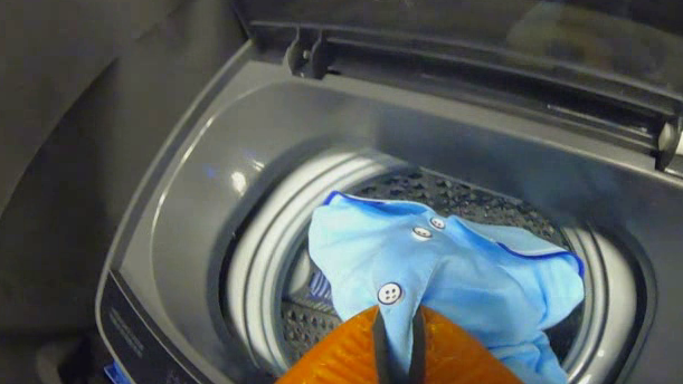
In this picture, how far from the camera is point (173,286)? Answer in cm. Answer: 22.6 centimeters
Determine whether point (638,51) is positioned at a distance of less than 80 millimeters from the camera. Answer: No
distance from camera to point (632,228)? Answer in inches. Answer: 6.4 inches
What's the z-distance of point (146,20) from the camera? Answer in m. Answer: 0.497 meters
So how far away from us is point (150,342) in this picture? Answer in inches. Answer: 7.4 inches
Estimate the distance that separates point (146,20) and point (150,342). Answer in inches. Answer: 22.5 inches
